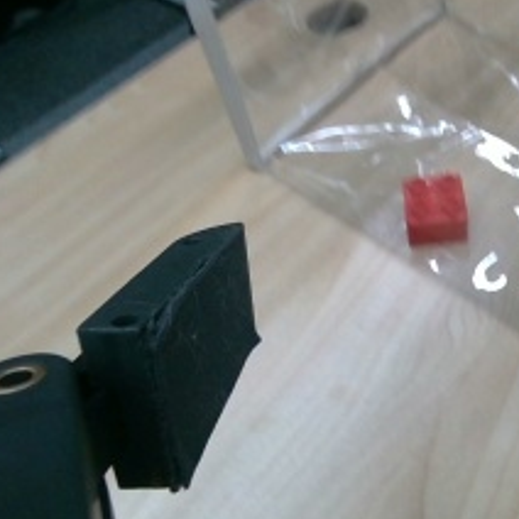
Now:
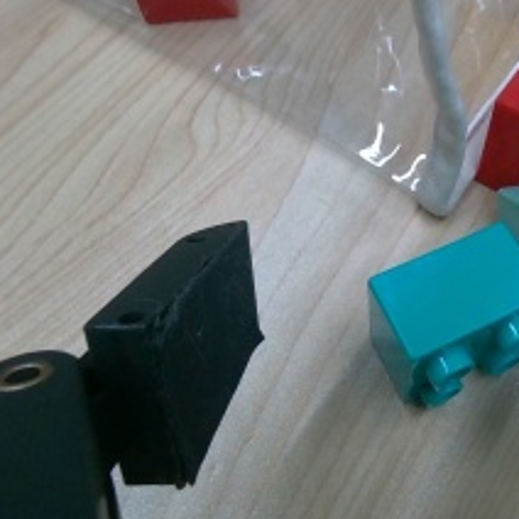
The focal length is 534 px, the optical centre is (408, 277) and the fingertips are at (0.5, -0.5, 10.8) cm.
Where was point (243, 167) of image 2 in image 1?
[484, 355]
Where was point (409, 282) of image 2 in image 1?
out of view
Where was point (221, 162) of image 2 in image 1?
[470, 351]
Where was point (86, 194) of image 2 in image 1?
[391, 371]
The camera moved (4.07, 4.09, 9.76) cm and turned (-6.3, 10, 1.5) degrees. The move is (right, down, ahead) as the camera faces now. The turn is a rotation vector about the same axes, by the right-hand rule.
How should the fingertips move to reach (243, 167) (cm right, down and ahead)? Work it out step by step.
Match in image 1: (484, 355)
Lens distortion: small
Corrected for the turn = (484, 355) rotated by (6.3, -10, -1.5) degrees = (391, 294)
Disparity in x = 391 - 243 = 148 px
Pixels from centre = 391 - 408 = -17 px
Depth = (focal length × move right - pixels from centre × move ahead) / disparity = (534 × 4.07 - (-17) × 9.76) / 148 = (2173.38 - (-165.92)) / 148 = 2339.3 / 148 = 15.8 cm
Right of the camera = (x - centre x) × depth / focal length = (243 - 408) × 15.8 / 534 = -4.9 cm
Down from the camera = (y - centre y) × depth / focal length = (167 - 277) × 15.8 / 534 = -3.3 cm
Offset = (right, down, depth) - fingertips = (-4.9, -3.3, 15.8) - (0.5, -0.5, 10.8) = (-5.4, -2.8, 5.0) cm
If I closed now, would that point be between the fingertips? no
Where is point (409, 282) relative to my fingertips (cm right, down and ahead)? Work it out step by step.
Match in image 1: out of view, so can't triangulate
Depth by eye ≈ 10.5 cm
Right of the camera = (x - centre x) × depth / focal length = (409 - 408) × 10.5 / 534 = 0.0 cm
Down from the camera = (y - centre y) × depth / focal length = (282 - 277) × 10.5 / 534 = 0.1 cm
Offset = (right, down, depth) - fingertips = (0.0, 0.1, 10.5) - (0.5, -0.5, 10.8) = (-0.5, 0.6, -0.3) cm
If I closed now, would that point be between the fingertips? yes
